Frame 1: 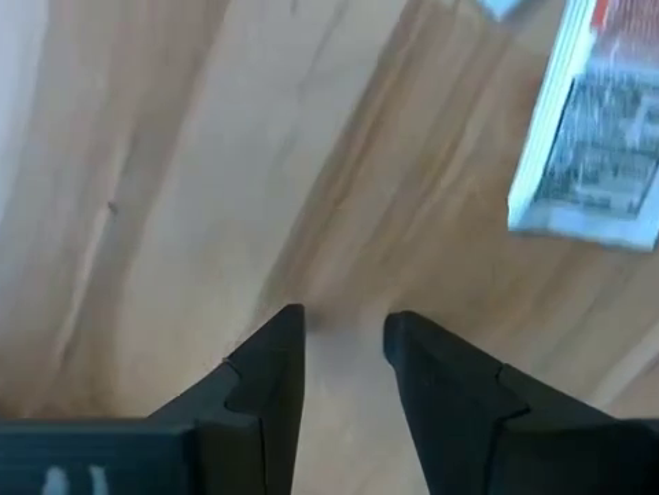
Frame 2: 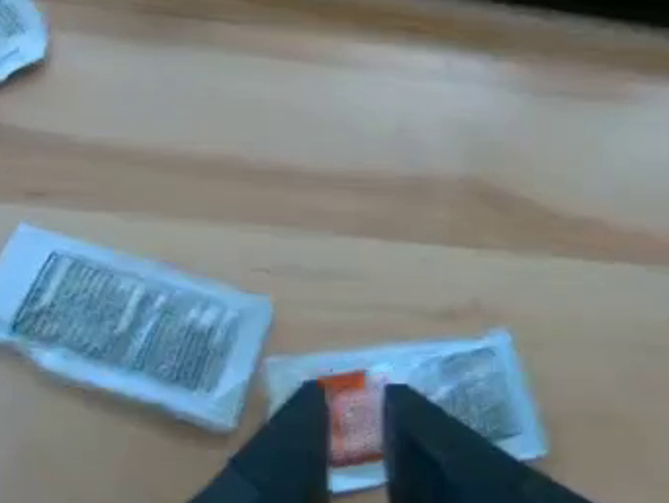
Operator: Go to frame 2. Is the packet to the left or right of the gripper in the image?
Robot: left
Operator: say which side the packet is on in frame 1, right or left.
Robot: right
